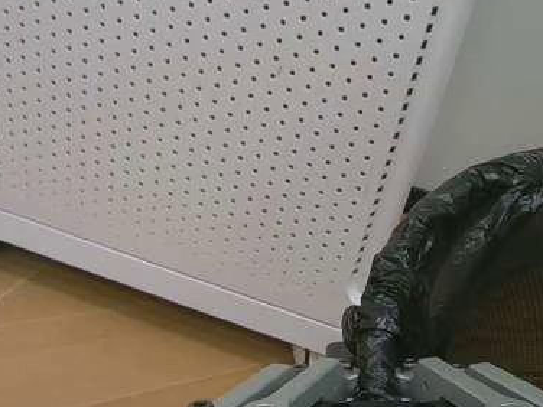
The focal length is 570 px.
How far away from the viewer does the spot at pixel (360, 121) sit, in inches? 20 inches.
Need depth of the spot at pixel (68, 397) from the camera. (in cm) 61 centimeters.
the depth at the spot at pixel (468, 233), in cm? 22 centimeters.
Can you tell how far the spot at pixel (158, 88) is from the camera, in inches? 22 inches.
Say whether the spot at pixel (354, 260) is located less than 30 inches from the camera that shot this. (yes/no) Yes.
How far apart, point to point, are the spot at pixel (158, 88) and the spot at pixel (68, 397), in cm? 33 centimeters.
